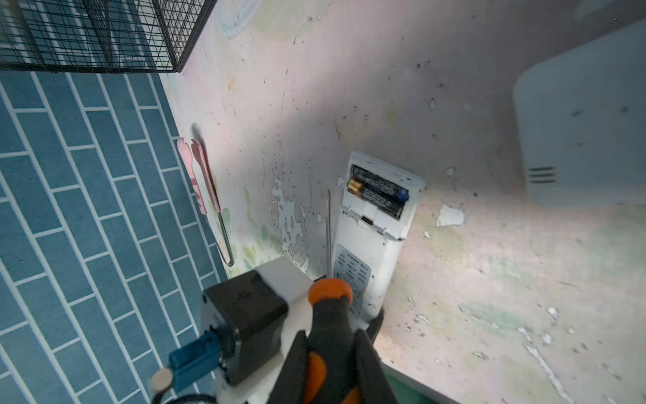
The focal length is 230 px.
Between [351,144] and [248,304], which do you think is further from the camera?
[351,144]

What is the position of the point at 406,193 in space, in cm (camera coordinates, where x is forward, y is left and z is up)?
(13.1, -4.5, 1.0)

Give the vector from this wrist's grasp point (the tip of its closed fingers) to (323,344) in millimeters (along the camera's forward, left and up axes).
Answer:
(-21, 1, 11)

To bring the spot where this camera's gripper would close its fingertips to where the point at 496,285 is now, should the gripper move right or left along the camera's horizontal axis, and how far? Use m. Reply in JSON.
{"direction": "right", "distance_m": 0.095}

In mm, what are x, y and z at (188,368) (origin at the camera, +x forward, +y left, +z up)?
(83, 52, -54)

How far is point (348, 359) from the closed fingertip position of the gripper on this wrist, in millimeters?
27

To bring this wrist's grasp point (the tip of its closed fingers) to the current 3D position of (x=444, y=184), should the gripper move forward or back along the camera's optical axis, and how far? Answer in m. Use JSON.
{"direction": "forward", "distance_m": 0.037}

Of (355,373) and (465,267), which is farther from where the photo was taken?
(465,267)

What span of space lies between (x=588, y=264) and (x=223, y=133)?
36.4 centimetres

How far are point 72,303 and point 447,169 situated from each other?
635 mm

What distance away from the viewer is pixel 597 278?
98 mm

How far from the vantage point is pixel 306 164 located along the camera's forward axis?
212mm

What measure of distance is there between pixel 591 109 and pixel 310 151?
167 mm

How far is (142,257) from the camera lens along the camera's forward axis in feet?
1.588

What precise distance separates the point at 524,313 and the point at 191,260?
24.11 inches

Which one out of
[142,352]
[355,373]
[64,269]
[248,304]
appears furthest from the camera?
[142,352]

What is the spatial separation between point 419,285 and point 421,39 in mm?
142

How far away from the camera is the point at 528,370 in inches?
5.10

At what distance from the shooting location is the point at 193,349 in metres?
0.087

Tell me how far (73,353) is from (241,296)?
580 millimetres

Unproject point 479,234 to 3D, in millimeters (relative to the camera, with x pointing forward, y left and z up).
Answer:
(127, -84, -12)

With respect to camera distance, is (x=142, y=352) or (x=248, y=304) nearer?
(x=248, y=304)

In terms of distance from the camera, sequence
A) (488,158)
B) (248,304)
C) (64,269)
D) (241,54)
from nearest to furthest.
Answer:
(248,304)
(488,158)
(241,54)
(64,269)

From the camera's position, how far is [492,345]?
0.140 m

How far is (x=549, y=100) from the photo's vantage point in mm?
82

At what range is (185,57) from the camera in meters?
0.325

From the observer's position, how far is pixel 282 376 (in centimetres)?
6.2
